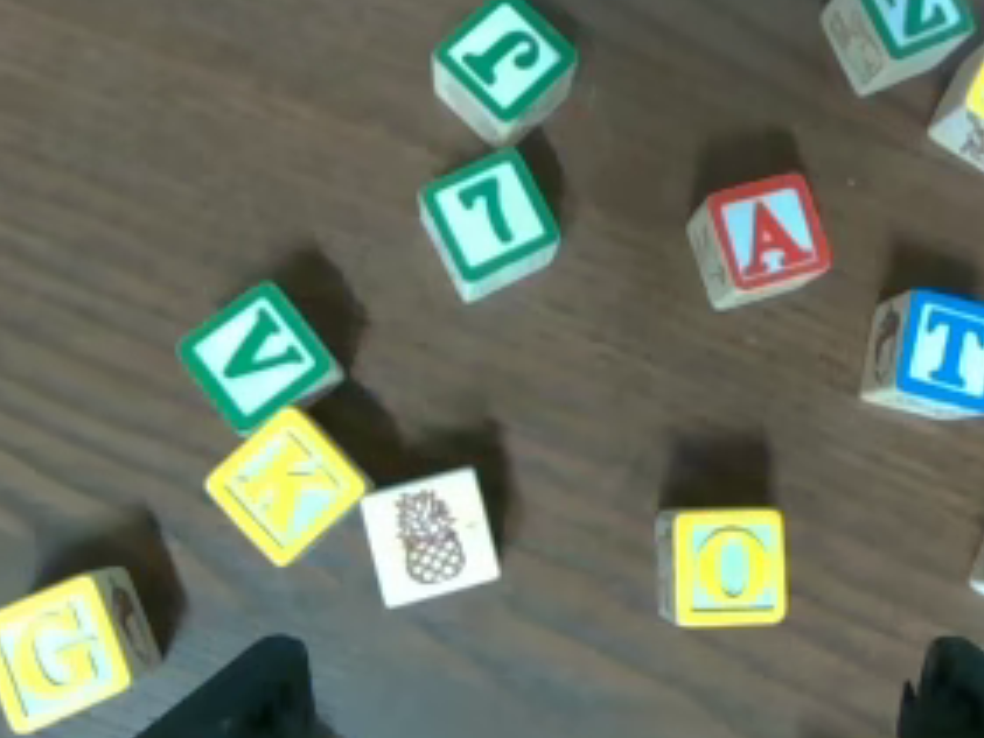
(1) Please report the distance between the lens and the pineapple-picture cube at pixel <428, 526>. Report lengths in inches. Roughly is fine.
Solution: Roughly 12 inches
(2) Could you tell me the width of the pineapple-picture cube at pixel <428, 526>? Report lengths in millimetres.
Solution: Roughly 30 millimetres
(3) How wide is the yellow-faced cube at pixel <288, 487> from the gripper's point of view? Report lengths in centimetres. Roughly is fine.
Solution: Roughly 3 centimetres
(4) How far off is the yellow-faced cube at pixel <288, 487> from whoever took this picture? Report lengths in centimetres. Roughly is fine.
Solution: Roughly 29 centimetres
